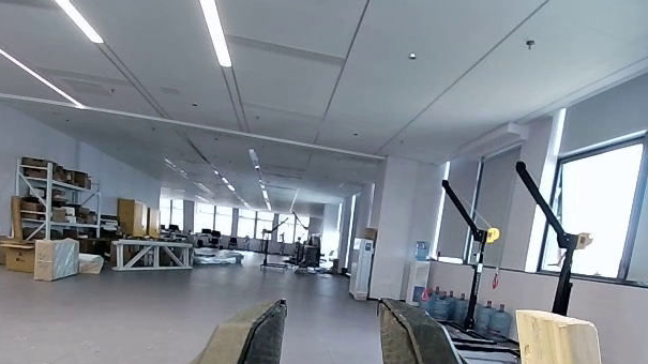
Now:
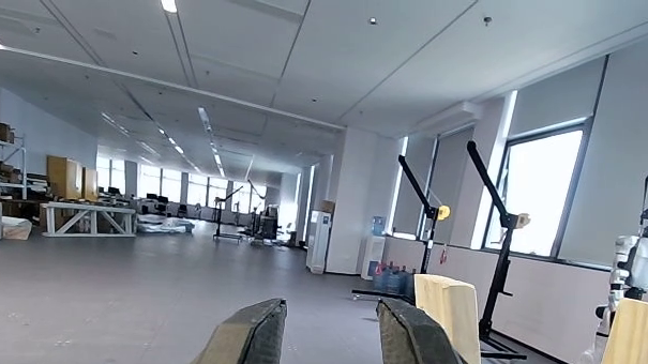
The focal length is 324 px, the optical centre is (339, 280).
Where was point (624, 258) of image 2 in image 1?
out of view
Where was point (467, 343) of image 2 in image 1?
out of view
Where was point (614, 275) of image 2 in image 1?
out of view
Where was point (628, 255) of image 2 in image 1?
out of view
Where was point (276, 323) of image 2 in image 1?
on the gripper
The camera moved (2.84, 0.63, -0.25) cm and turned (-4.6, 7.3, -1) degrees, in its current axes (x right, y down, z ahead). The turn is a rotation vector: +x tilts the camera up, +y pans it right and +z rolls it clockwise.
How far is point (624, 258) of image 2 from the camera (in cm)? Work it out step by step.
In image 1: out of view, so can't triangulate
Depth by eye ≈ 179.3 cm
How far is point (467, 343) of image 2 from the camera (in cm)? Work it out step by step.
In image 1: out of view, so can't triangulate
Depth by eye ≈ 16.7 cm
